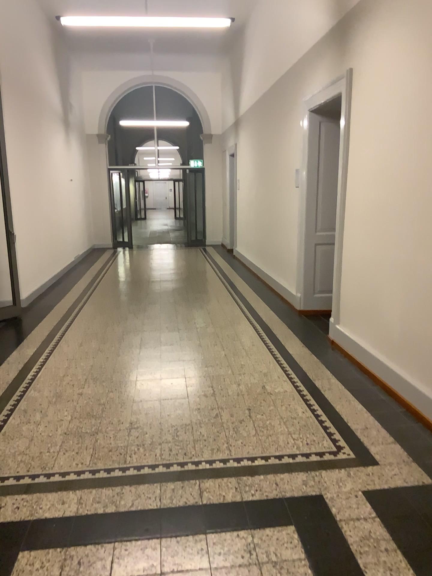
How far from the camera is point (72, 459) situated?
8.84ft

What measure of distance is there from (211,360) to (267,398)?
891mm

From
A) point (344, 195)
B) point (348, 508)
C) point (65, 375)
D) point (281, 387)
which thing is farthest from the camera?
point (344, 195)

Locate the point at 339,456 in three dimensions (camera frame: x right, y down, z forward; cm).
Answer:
(70, 99, 269)

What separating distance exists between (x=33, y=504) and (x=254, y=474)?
3.64 feet

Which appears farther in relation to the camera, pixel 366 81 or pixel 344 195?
pixel 344 195

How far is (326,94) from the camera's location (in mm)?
4844

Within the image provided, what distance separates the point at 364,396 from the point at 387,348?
16.7 inches

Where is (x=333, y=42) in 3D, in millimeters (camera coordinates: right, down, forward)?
(1139, -2307, 4609)

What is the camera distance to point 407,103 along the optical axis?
3199 millimetres

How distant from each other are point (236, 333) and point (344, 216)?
159cm

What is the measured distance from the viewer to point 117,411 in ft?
10.7

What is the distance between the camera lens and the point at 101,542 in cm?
206

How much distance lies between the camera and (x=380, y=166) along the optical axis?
3.64 metres

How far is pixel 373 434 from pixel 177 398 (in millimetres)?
1362

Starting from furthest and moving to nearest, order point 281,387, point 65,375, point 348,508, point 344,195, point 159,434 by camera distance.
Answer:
point 344,195 → point 65,375 → point 281,387 → point 159,434 → point 348,508

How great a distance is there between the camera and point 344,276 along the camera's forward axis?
14.5ft

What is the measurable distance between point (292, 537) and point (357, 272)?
256 cm

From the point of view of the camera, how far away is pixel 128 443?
286 cm

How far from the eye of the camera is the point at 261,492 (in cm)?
239

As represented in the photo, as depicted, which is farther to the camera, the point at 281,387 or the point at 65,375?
the point at 65,375

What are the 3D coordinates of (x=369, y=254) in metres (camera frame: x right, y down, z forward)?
(1.26, -0.22, 3.90)

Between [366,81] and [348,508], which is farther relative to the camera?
[366,81]
